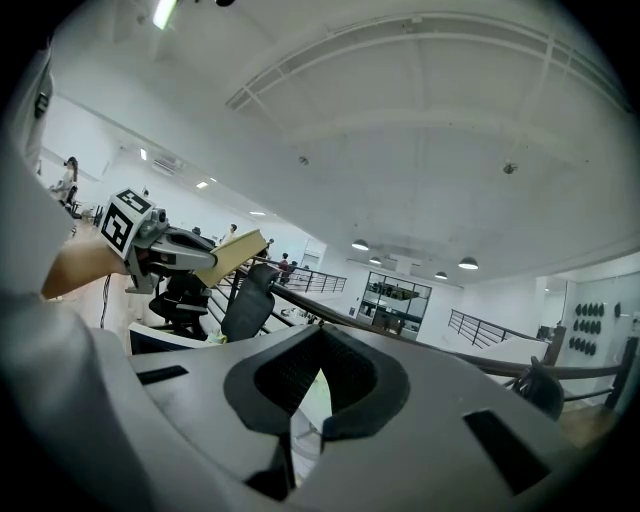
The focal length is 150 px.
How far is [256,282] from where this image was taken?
3.461 ft

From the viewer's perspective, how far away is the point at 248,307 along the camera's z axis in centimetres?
99.7

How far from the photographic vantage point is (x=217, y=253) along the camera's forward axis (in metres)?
0.23

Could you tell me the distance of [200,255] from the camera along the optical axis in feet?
0.65

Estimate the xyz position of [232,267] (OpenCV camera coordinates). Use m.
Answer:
(-0.162, 0.028, 0.255)

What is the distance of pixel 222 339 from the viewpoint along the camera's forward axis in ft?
2.95

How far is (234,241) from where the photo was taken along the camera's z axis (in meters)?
0.26

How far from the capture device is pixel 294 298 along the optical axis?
1.10 metres

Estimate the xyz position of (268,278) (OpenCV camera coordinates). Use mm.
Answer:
(-339, 173, 953)

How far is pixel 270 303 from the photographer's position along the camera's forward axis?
903 mm

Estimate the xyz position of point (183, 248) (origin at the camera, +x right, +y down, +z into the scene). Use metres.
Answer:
(-0.207, -0.005, 0.183)

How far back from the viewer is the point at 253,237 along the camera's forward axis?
1.007ft
